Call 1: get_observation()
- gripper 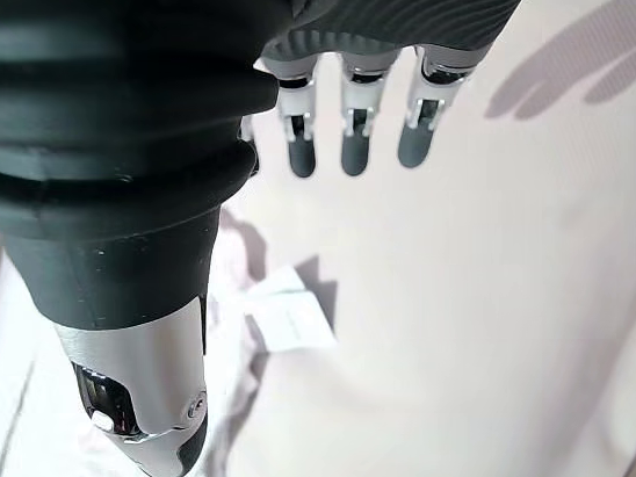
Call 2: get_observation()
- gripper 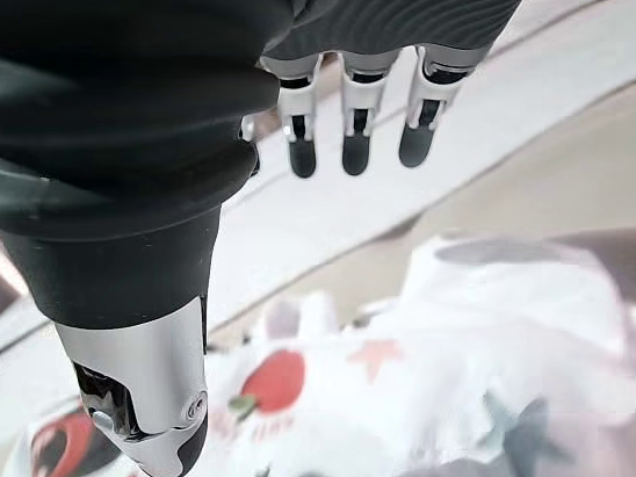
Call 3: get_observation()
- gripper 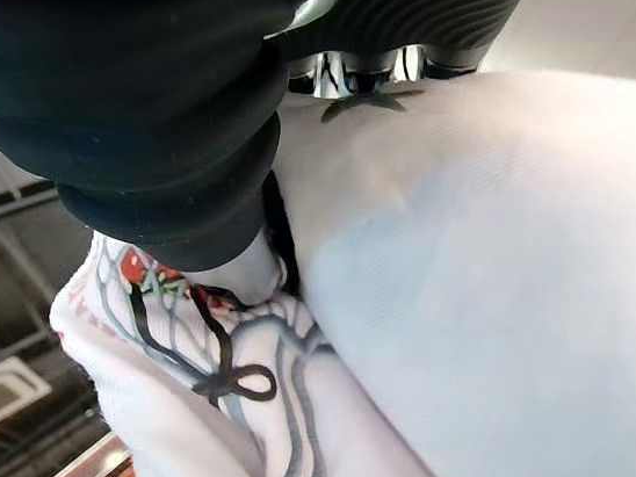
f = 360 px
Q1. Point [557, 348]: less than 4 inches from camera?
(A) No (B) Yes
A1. (B) Yes

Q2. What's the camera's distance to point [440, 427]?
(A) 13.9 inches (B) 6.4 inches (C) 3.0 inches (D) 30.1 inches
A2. (C) 3.0 inches

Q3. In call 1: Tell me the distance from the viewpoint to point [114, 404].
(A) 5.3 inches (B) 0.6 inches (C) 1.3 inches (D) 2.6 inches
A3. (D) 2.6 inches

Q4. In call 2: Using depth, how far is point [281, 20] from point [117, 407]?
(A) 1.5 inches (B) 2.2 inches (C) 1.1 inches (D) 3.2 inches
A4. (D) 3.2 inches

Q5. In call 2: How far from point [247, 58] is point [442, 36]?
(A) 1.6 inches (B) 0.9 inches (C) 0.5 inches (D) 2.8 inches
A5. (D) 2.8 inches

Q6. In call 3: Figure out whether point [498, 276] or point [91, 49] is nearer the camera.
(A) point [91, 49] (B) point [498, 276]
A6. (A) point [91, 49]

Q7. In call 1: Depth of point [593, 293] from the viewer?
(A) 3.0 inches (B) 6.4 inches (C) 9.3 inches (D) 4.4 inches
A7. (C) 9.3 inches

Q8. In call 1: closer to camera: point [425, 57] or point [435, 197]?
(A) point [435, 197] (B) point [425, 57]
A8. (B) point [425, 57]

